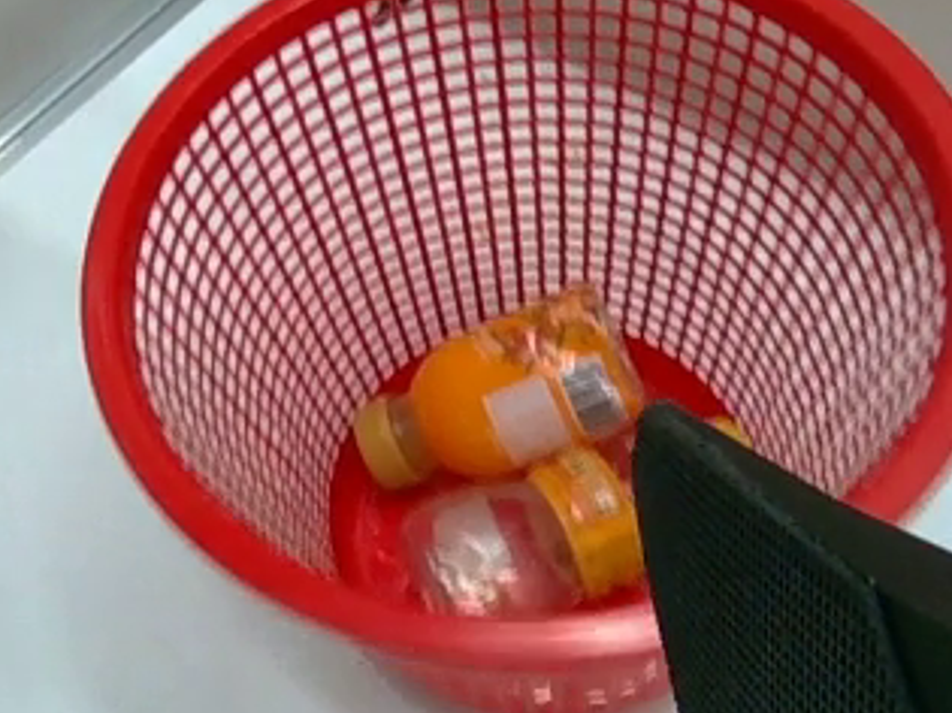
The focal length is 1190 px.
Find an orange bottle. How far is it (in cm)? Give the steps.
Position in the image: (527, 385)
Endpoints: (365, 456), (625, 350)
Size in the image = √((625 − 365)² + (456 − 350)²) = 281 px
True size ≈ 11.7 cm
Depth = focal length × true size / size in the image = 1190 × 11.7 / 281 = 49.5 cm
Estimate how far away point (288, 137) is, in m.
0.480
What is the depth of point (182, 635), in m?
0.512
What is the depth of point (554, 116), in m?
0.471
